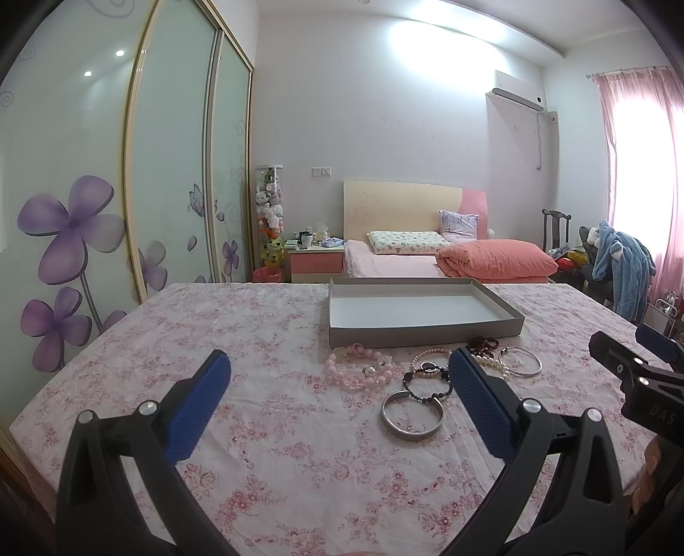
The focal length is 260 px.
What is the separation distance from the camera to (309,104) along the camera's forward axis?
2092mm

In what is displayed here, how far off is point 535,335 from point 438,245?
176.9cm

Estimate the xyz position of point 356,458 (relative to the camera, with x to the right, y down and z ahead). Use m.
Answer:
(0.014, 0.160, 0.194)

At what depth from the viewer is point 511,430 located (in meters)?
0.06

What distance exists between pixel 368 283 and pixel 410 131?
2.29 m

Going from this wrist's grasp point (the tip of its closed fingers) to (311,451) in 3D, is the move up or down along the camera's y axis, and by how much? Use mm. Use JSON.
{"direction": "down", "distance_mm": 123}

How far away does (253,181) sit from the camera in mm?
2277

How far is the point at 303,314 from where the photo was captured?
470 mm

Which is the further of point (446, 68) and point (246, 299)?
point (446, 68)

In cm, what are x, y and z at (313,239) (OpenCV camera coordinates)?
(-24.7, -35.1, 233.3)

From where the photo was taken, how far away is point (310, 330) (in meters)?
0.42

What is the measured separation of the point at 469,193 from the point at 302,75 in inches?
81.15

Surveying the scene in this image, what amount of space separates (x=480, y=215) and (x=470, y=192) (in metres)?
0.27

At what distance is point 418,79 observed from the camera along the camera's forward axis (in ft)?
6.63

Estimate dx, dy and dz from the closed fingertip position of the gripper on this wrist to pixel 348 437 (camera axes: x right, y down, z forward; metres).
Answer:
(0.007, 0.117, 0.088)

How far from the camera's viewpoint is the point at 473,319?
436 mm

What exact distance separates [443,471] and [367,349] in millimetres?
199

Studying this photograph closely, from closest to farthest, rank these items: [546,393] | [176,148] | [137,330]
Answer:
1. [546,393]
2. [137,330]
3. [176,148]

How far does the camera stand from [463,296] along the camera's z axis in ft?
1.76

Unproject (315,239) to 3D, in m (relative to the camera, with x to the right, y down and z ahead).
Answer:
(-0.228, -0.356, 2.342)

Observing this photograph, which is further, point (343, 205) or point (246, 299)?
point (343, 205)

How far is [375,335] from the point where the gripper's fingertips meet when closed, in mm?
236

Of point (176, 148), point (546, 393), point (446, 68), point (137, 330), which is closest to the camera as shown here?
point (546, 393)

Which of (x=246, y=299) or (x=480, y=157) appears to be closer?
(x=246, y=299)

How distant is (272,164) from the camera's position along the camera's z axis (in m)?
2.26

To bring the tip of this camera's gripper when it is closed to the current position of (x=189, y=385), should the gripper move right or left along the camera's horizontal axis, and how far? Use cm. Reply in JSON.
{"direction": "left", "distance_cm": 5.4}

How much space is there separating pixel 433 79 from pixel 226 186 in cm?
229.4
